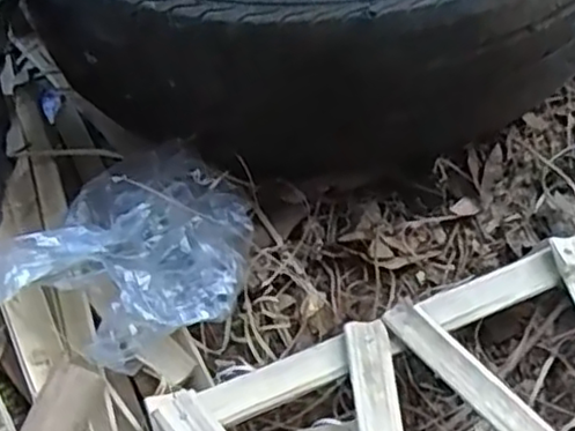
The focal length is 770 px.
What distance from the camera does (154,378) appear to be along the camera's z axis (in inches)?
21.80

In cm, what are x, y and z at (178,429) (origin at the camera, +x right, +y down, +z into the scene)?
(-7.1, 14.0, 50.4)

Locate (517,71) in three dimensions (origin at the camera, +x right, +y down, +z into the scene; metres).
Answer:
(0.172, -0.108, 0.567)

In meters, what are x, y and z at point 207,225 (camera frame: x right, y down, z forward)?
(-0.060, 0.008, 0.578)

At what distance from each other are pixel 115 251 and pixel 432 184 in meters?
0.27

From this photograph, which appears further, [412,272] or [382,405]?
[412,272]

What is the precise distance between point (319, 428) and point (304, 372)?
38 mm

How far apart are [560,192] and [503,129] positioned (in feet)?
0.24

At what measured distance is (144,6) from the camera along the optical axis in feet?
1.73

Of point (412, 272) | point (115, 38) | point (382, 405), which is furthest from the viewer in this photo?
point (412, 272)

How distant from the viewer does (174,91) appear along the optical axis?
0.57m

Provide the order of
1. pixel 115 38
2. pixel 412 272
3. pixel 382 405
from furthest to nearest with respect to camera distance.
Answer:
pixel 412 272 > pixel 115 38 > pixel 382 405

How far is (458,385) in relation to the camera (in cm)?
51.0

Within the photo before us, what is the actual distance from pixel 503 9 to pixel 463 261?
202mm

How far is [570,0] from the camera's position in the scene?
545 millimetres

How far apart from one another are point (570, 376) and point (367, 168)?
21.9 cm

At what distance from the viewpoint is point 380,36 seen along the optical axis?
1.671 feet

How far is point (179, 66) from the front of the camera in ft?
1.77

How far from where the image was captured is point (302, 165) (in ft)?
2.04

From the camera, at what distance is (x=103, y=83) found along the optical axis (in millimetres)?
610

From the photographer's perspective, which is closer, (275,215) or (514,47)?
(514,47)

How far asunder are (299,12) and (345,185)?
7.02 inches

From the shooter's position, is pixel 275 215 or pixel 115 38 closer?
pixel 115 38
